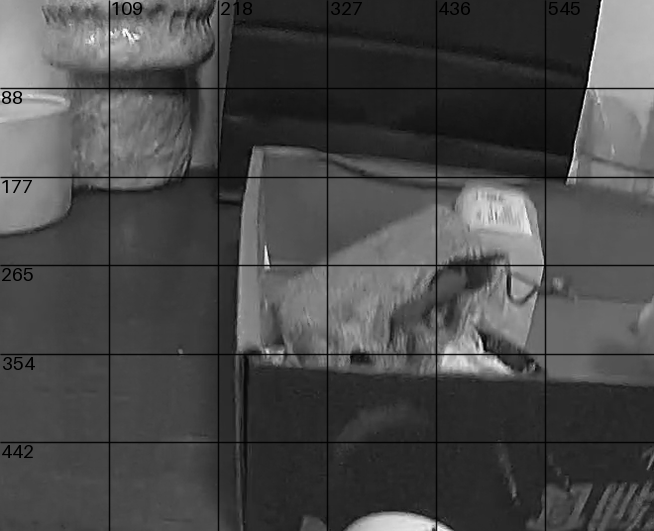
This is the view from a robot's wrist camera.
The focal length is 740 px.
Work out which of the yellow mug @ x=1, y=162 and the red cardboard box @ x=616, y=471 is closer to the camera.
The red cardboard box.

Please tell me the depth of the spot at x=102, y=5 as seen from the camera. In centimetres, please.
47.3 centimeters.

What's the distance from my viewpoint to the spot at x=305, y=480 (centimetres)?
19.3 centimeters.

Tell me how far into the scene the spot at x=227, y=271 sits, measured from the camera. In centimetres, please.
41.8 centimeters.

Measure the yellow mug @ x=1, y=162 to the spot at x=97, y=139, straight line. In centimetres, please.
10.9 centimeters.

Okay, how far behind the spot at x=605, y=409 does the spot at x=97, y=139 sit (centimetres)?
33.6 centimeters.

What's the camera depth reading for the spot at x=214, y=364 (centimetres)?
31.9 centimeters.

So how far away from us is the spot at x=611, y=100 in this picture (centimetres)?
60.7 centimeters.

